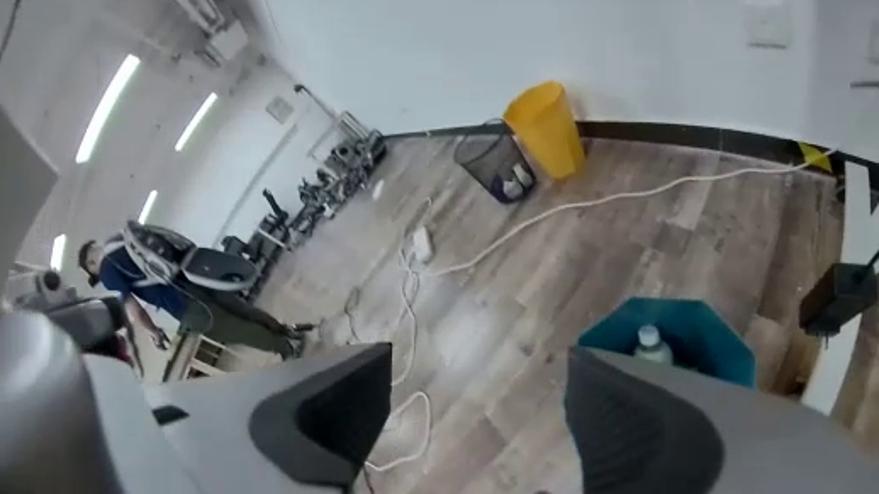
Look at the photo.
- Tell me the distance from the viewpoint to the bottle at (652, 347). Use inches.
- 12.7in.
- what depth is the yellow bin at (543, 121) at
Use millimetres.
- 762mm.
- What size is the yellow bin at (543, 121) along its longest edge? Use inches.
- 13.4in.
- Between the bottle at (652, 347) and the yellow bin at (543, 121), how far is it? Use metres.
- 0.675m.
